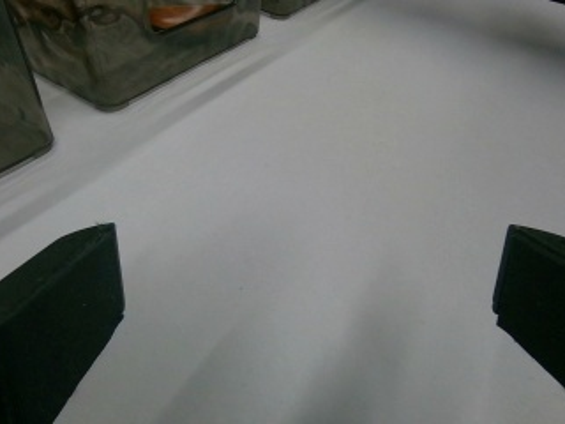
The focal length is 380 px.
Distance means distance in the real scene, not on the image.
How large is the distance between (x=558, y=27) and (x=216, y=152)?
0.403 meters

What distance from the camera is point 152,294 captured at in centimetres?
14.2

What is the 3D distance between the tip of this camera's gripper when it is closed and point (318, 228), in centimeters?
6.1

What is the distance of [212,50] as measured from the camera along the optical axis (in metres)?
0.256

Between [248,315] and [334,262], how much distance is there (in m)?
0.044

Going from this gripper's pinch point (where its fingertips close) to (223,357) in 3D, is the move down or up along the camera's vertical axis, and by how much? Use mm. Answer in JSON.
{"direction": "down", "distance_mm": 42}

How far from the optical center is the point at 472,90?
0.923 feet

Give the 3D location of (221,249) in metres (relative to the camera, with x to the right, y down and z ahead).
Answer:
(-0.025, 0.016, 0.159)

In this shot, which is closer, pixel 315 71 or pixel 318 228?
pixel 318 228

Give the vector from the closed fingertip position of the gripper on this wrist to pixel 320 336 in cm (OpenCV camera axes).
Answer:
(0.7, 3.8, 2.7)

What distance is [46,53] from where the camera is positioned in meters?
0.203

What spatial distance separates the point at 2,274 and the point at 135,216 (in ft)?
0.170

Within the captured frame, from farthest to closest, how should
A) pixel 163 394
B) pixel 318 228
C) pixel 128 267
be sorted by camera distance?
pixel 318 228 > pixel 128 267 > pixel 163 394

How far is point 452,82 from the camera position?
11.30 inches

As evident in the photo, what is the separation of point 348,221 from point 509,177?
107 millimetres

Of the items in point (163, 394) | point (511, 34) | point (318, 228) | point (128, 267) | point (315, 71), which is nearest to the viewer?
point (163, 394)

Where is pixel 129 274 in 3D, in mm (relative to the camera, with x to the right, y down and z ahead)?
(-59, 24, 146)

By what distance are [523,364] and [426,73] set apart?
0.219m

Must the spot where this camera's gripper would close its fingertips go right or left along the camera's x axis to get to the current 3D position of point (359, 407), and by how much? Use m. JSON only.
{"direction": "right", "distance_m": 0.018}

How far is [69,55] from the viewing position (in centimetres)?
19.3

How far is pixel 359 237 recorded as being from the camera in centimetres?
17.5

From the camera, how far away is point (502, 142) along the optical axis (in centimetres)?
24.2

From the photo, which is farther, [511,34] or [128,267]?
[511,34]

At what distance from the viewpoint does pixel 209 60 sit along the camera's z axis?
260 mm

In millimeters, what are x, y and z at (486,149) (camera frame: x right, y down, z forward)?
(124, -38, 235)

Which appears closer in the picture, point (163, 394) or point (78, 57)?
point (163, 394)

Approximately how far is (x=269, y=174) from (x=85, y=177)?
87 mm
